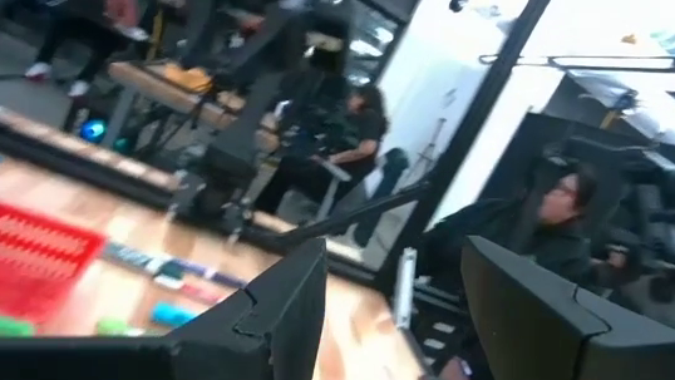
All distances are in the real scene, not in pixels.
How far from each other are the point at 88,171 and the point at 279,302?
2.311ft

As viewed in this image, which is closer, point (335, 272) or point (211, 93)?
point (335, 272)

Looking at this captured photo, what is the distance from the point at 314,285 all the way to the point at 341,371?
0.470 metres

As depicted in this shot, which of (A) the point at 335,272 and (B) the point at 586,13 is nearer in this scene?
(A) the point at 335,272

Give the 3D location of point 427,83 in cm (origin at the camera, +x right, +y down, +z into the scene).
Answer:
(99.3, -117.5, 441.8)

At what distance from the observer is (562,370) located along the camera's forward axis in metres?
0.062

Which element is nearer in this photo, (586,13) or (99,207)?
(99,207)

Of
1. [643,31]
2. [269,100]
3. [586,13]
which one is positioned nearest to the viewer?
[269,100]

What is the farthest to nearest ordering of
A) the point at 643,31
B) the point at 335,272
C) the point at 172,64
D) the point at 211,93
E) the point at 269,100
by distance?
the point at 643,31, the point at 172,64, the point at 211,93, the point at 335,272, the point at 269,100

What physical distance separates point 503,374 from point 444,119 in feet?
14.966

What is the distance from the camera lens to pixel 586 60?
3031 mm

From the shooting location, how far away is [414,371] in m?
0.586

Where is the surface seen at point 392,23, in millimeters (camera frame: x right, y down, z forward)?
(610, -1853, 4460)

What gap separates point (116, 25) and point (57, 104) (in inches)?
31.43

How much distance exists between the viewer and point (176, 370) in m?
0.037

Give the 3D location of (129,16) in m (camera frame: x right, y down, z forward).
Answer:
(-1.731, -1.449, 3.466)

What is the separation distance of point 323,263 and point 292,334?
0.92 inches

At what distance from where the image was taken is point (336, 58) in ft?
1.200

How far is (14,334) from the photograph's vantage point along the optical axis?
0.288m

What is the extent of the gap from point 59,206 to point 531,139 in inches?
114.53

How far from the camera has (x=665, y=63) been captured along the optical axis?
2632mm

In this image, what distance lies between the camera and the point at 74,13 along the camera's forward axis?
11.394ft

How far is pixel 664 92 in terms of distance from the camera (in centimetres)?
357.3
